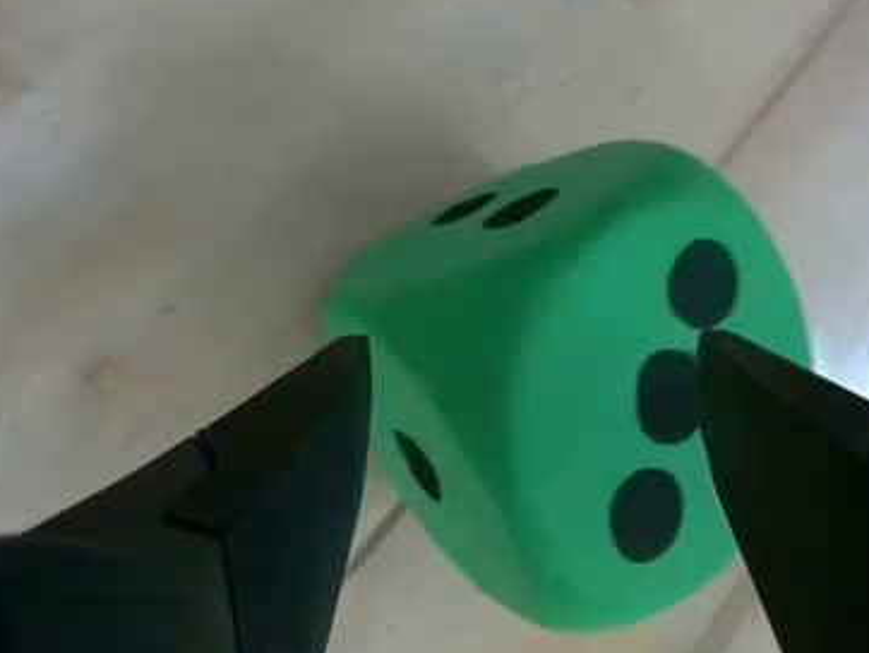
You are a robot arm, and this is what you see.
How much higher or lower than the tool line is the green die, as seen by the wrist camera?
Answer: 0.6 inches down
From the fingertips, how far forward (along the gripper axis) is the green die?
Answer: 0.7 inches
